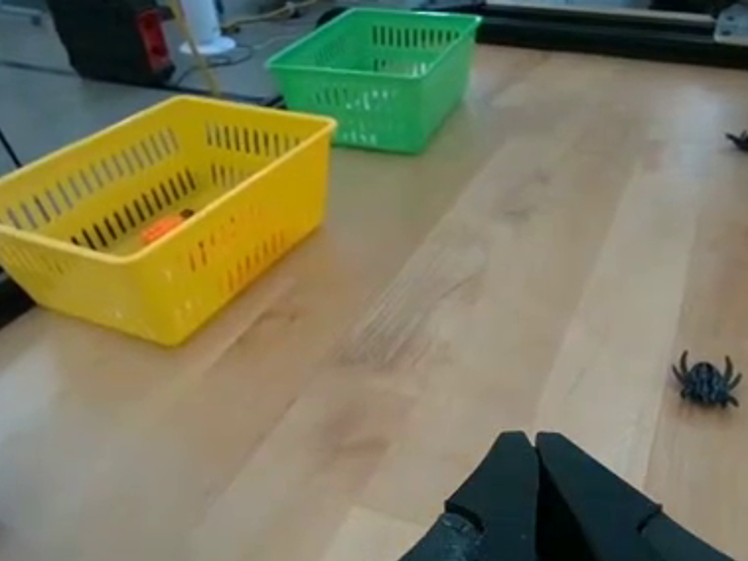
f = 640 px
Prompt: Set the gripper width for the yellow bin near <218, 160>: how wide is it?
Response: 155 mm

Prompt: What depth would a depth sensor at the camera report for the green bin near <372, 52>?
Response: 518 mm

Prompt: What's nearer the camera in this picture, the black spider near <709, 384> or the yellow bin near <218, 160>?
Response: The black spider

